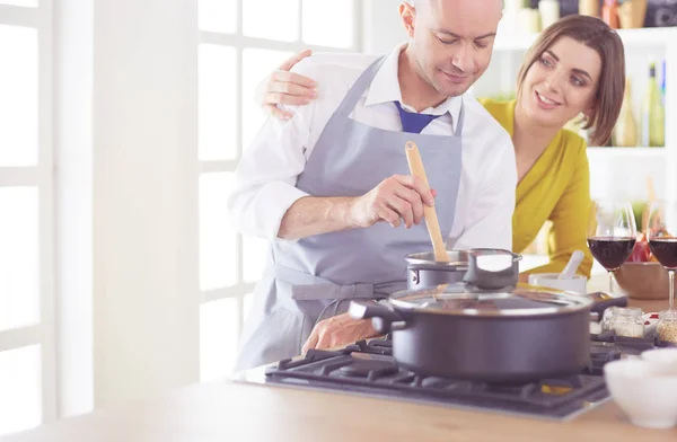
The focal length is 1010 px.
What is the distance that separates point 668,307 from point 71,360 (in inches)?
67.8

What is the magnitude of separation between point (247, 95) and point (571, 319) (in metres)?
2.73

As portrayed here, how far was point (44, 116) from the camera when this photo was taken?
2967 mm

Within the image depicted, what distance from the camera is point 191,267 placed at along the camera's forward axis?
3361mm

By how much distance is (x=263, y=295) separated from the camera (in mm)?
2426

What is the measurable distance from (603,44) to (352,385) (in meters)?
1.87

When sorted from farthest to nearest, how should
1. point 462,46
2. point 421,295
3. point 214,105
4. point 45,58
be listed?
1. point 214,105
2. point 45,58
3. point 462,46
4. point 421,295

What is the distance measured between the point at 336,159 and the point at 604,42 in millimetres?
1068

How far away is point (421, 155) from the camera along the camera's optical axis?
7.74ft

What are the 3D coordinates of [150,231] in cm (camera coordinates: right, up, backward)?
(-59, -3, -317)

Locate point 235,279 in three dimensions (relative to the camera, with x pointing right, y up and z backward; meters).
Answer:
(-0.40, -0.22, -3.89)

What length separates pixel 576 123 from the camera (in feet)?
11.0

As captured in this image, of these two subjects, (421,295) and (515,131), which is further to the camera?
(515,131)

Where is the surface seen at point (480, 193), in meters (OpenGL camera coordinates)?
(0.35, 0.07, -2.48)

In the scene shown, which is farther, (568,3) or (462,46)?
(568,3)

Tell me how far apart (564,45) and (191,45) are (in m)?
1.20

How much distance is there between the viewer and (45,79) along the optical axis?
296 centimetres

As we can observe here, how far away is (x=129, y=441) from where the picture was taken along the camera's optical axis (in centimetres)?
119

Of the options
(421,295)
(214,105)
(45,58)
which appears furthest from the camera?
(214,105)

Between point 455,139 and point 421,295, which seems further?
point 455,139

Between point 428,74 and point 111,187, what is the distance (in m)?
1.16

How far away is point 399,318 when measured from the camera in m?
1.36

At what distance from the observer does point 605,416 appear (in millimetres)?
1286
